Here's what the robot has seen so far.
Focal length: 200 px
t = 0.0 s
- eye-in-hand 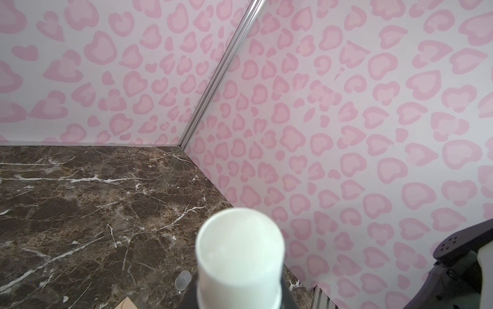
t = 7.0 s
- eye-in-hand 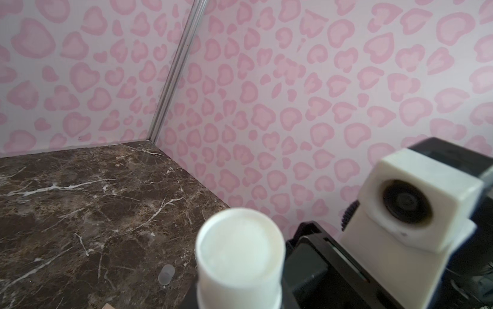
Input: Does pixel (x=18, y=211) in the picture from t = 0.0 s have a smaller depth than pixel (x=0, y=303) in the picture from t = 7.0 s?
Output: no
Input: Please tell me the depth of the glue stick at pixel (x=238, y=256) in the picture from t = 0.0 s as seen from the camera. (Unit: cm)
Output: 5.5 cm
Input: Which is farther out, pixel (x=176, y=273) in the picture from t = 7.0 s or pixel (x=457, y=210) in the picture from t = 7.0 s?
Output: pixel (x=176, y=273) in the picture from t = 7.0 s
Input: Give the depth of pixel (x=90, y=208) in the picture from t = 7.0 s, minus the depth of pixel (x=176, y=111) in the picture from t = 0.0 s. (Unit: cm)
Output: -33.9 cm
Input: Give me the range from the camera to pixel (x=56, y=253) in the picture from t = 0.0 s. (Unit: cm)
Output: 31.4 cm
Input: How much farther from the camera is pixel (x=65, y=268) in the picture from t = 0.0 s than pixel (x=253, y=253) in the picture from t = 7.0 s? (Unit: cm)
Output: 25.7 cm
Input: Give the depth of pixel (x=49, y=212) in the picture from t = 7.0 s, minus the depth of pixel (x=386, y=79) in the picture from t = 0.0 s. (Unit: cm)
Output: -22.4 cm
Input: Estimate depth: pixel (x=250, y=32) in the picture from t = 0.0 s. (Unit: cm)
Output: 76.3 cm
